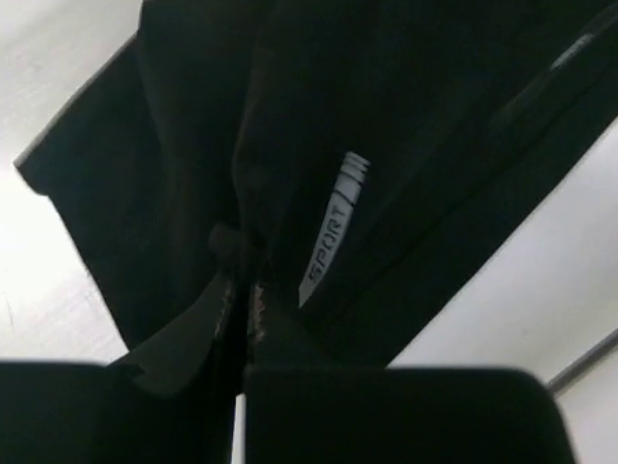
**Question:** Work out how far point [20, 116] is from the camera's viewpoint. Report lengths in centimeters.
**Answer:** 31.6 centimeters

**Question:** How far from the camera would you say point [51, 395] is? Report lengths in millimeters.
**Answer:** 32 millimeters

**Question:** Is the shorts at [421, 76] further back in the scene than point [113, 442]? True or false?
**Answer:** True

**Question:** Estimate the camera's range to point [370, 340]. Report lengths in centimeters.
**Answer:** 37.5 centimeters

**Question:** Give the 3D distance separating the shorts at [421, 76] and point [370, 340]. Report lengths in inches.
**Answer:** 6.9 inches

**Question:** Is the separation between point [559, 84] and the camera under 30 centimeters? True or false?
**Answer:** False

